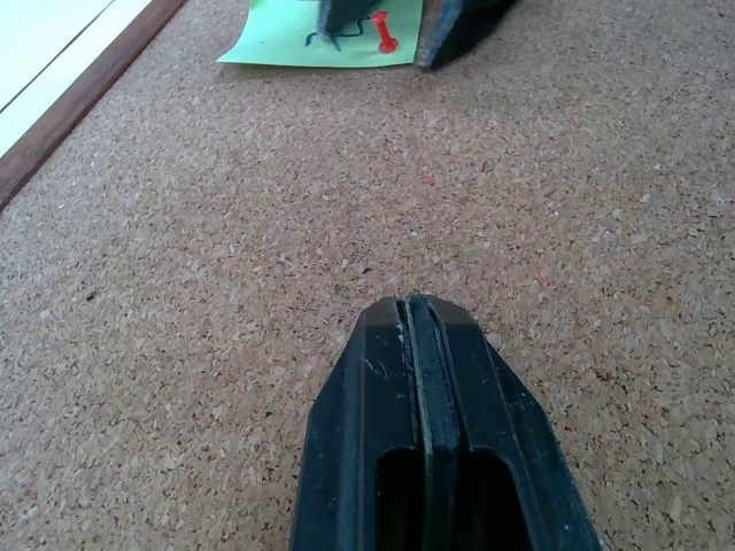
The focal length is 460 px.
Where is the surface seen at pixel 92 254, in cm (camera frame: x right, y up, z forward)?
(-8.2, 0.7, 13.5)

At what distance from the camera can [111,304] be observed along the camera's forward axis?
123mm

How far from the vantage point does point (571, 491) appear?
0.06m

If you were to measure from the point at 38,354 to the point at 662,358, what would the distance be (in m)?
0.15

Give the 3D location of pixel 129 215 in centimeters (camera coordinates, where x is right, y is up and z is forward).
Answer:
(-7.5, 1.9, 14.2)

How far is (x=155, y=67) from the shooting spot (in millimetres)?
190

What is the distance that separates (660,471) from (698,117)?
10.2 cm

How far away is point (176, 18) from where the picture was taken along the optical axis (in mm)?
212

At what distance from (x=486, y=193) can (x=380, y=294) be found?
42 mm

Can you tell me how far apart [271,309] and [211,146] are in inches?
2.85

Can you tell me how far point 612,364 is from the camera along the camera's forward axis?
94 millimetres

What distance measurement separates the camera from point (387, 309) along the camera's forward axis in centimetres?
9.2

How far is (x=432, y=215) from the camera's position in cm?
12.3

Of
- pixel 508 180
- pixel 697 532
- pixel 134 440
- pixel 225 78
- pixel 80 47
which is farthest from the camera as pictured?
pixel 80 47

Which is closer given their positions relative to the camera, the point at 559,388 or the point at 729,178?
the point at 559,388

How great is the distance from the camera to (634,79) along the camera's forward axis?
14.1cm

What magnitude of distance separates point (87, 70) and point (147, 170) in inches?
3.13

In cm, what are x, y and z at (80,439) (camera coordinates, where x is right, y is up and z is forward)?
(-6.6, -3.8, 10.3)

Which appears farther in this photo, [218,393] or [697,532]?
[218,393]

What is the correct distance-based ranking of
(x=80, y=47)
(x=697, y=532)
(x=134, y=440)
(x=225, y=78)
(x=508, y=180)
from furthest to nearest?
1. (x=80, y=47)
2. (x=225, y=78)
3. (x=508, y=180)
4. (x=134, y=440)
5. (x=697, y=532)

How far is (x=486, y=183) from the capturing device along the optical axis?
0.13 metres

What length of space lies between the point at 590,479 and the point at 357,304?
2.39 inches
